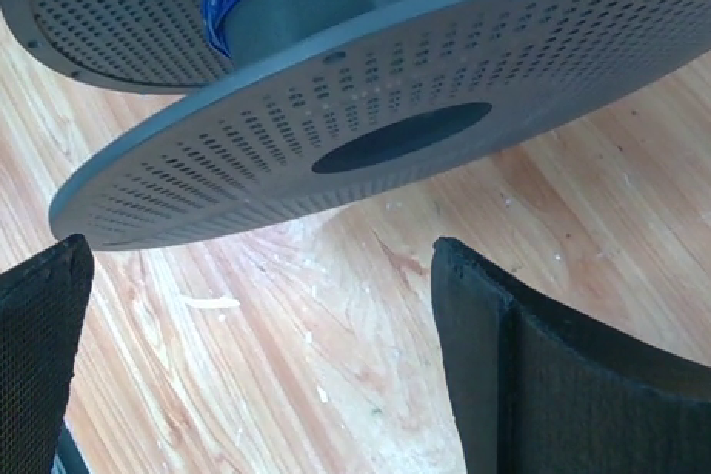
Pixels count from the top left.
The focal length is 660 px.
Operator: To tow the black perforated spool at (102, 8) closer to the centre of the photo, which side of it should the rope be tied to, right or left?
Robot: right
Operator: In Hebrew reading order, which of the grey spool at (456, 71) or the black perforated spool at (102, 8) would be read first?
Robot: the grey spool
